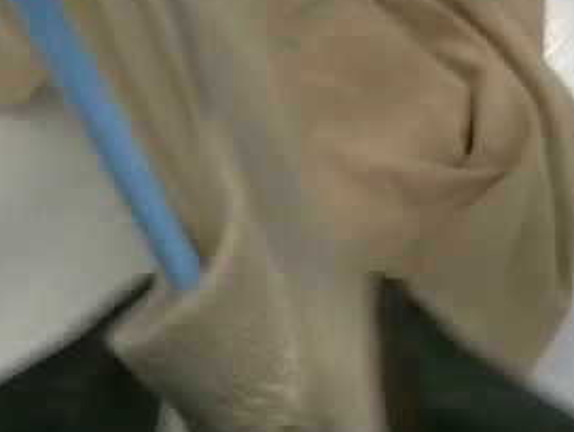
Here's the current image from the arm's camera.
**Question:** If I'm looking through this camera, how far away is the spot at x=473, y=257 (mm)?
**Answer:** ~399 mm

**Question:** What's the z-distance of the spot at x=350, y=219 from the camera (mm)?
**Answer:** ~399 mm

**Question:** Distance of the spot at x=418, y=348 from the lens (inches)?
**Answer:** ~4.1 in

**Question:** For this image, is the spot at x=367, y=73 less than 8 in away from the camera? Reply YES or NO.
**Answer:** NO

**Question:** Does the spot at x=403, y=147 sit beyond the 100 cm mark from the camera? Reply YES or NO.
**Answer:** NO

